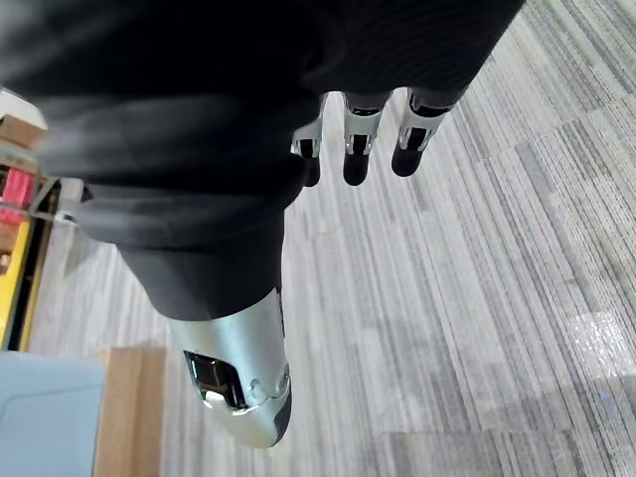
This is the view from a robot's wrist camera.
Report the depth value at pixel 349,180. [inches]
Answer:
approximately 7.9 inches
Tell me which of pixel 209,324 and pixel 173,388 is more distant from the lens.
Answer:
pixel 173,388
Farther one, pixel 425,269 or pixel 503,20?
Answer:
pixel 425,269
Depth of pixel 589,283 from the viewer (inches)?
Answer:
approximately 18.4 inches
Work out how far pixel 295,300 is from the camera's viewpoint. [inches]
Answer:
approximately 32.0 inches
